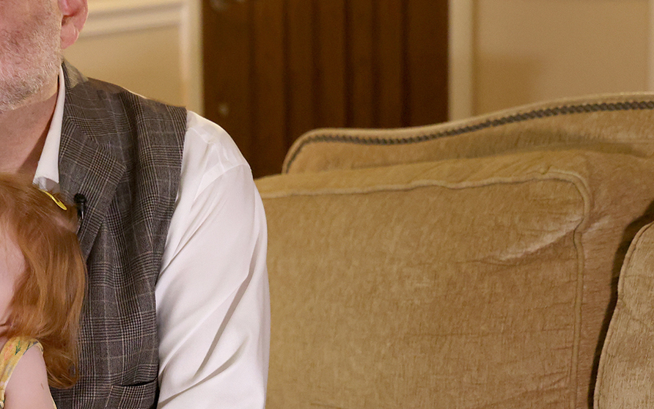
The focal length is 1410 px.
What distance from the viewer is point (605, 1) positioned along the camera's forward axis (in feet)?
13.4

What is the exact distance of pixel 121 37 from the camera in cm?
359

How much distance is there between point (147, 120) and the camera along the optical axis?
1520 millimetres

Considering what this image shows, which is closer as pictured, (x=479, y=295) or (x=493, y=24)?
(x=479, y=295)

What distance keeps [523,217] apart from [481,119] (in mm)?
339

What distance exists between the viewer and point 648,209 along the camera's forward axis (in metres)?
1.70

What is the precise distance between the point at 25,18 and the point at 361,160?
2.18 ft

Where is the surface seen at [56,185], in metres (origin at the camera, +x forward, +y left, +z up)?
(1.46, 0.28, 0.02)

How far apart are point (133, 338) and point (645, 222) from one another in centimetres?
64

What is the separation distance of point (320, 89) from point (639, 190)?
8.10 ft

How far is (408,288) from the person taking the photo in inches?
66.7

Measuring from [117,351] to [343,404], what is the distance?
0.39 meters

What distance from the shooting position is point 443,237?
5.60 feet

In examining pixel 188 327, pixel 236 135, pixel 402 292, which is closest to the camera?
pixel 188 327

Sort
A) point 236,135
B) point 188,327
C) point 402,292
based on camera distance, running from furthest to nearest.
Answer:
point 236,135, point 402,292, point 188,327

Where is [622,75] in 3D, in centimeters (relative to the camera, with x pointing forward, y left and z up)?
(407, -84, 36)

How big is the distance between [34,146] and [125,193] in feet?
0.40

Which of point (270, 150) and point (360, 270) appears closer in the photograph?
point (360, 270)

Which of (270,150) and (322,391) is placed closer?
(322,391)

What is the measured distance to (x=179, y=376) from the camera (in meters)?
1.42

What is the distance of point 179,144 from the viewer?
150cm

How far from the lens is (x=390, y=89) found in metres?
4.29

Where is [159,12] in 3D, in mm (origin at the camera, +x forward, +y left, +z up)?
(3696, 438, 501)
